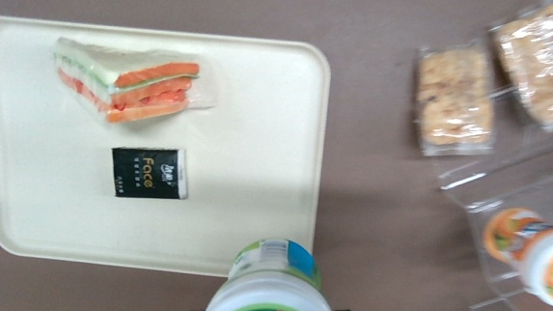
The black packet: how wide? Use millimeters. Reply in plain English. The black packet measures 52 millimeters across.
Sanity check: how long is the black packet really? Use millimeters. Reply in plain English. End to end, the black packet spans about 74 millimeters.
how far the tray near column 252, row 148 from the black packet near column 148, row 172
Use millimeters. Reply in plain English. A string stretched from the tray near column 252, row 148 to the black packet near column 148, row 172 would measure 114 millimeters.
